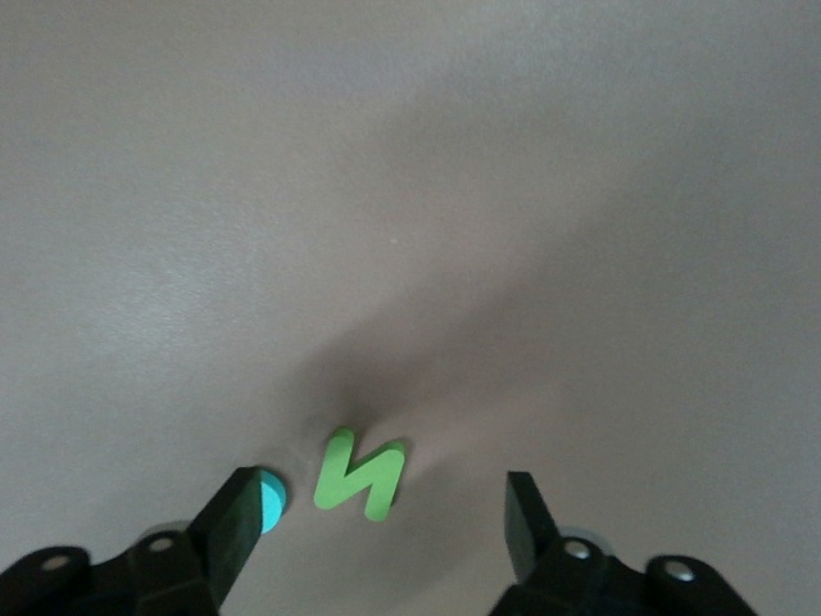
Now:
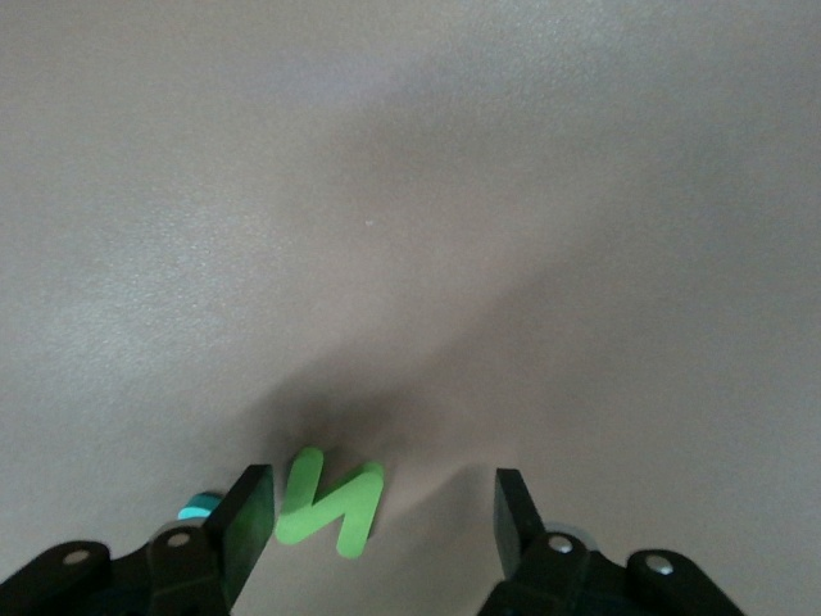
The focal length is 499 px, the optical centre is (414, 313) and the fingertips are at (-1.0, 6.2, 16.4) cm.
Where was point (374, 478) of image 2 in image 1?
[397, 454]
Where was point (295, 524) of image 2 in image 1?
[330, 492]
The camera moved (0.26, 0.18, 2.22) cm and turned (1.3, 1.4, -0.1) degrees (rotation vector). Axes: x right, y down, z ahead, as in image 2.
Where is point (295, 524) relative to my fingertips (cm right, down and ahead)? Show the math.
Match in image 1: (330, 492)
Lens distortion: small
With the camera's turn undone = (330, 492) rotated by (-1.3, -1.4, 0.1) degrees = (316, 506)
Parallax in x = 316 - 295 = 21 px
Pixels from centre = 316 - 414 = -98 px
Depth = (focal length * move right - pixels from centre * move ahead) / parallax = (499 * 0.26 - (-98) * 2.22) / 21 = (129.74 - (-217.56)) / 21 = 347.3 / 21 = 16.5 cm
Right of the camera = (x - centre x) * depth / focal length = (295 - 414) * 16.5 / 499 = -3.9 cm
Down from the camera = (y - centre y) * depth / focal length = (524 - 313) * 16.5 / 499 = 7.0 cm
Offset = (right, down, depth) - fingertips = (-3.9, 7.0, 16.5) - (-1.0, 6.2, 16.4) = (-2.9, 0.8, 0.1) cm
Between the fingers? maybe
